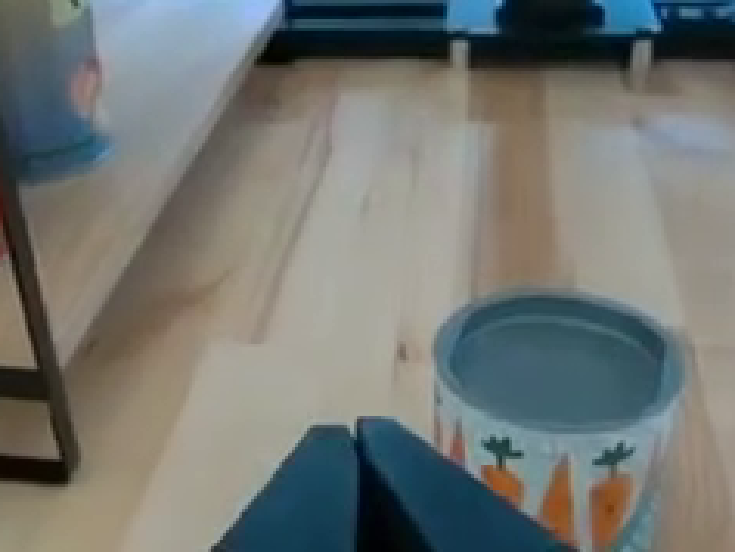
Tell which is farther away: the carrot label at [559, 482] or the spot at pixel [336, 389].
spot at pixel [336, 389]

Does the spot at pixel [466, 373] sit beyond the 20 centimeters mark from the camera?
Yes.

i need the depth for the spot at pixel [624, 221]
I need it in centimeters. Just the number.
45.9

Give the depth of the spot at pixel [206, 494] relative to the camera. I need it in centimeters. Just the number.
31.0

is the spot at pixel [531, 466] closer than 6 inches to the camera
No.

